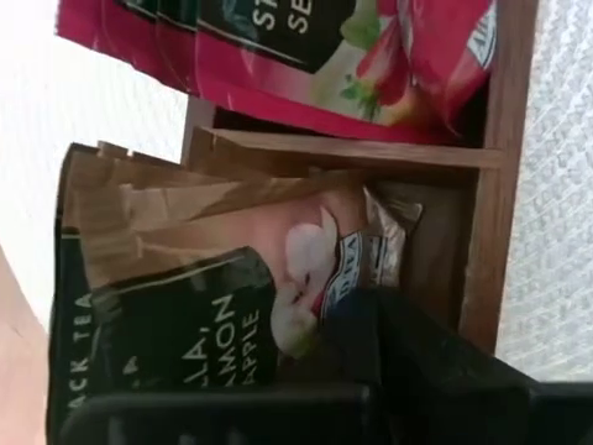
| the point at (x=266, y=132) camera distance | 90 millimeters |
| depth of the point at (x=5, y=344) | 173 millimeters |
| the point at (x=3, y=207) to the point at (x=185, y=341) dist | 137 millimeters |
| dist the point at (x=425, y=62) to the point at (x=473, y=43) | 11 millimeters |
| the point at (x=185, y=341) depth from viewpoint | 73 millimeters |
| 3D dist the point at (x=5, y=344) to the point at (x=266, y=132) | 155 millimeters |
